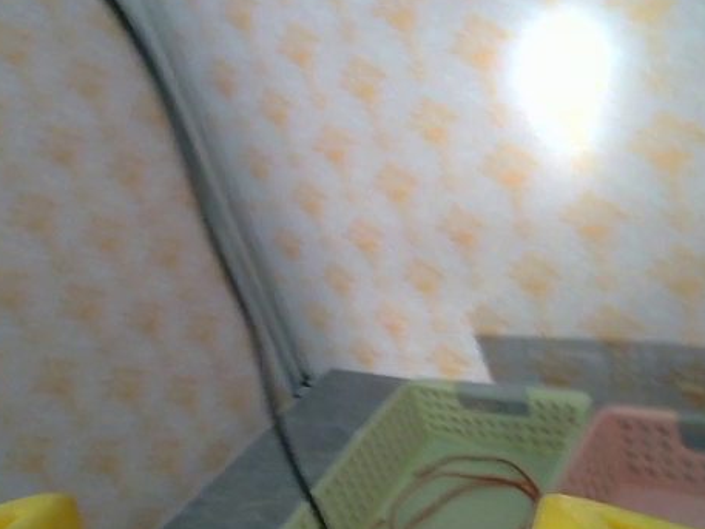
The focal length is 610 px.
How far does the spot at pixel (30, 295) lie from the point of view of this shot? [centimetres] A rough figure will do. Close to 68 cm.
Along the viewing direction, how far away is the spot at pixel (283, 190)? [centimetres] A rough figure will do. Estimated at 84 cm.
How long would a straight line from the spot at pixel (591, 434) to the spot at pixel (30, 295) be? [centimetres] A rough figure will do. Just about 62 cm.
How far back from the lens is the spot at pixel (230, 25)? [centimetres] A rough figure will do. I'd estimate 75 cm.
From where this photo was taken, how far away is the spot at pixel (261, 488)? [centimetres] A rough figure will do. I'd say 73 cm.
is the camera less than 30 cm away from the spot at pixel (591, 434)
(Y/N) N
More than 20 cm between the camera and the spot at pixel (690, 415)? (Y/N) Y
what is distance of the spot at pixel (664, 108) to the camera
[centimetres] A rough figure will do. Looks like 52 cm.
